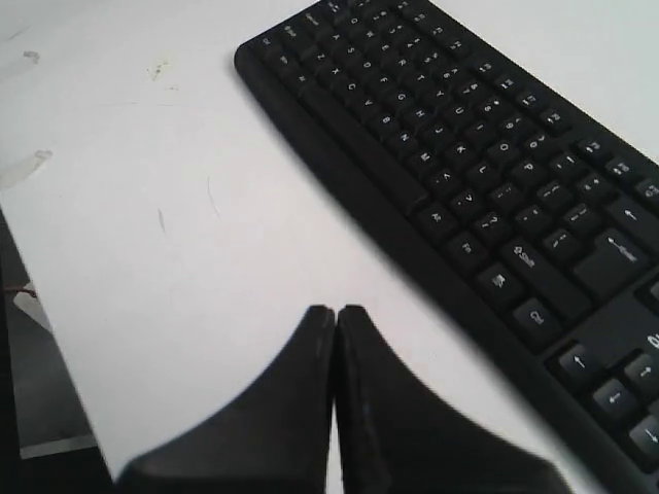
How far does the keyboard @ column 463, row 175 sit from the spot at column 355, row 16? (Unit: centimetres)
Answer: 16.1 cm.
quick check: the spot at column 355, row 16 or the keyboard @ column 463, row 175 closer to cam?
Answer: The keyboard @ column 463, row 175.
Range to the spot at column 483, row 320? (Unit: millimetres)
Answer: 246 mm.
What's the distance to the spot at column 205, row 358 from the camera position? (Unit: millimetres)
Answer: 266 mm.
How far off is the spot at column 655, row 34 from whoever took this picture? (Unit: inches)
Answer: 14.3 in.
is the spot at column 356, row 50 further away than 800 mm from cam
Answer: No.
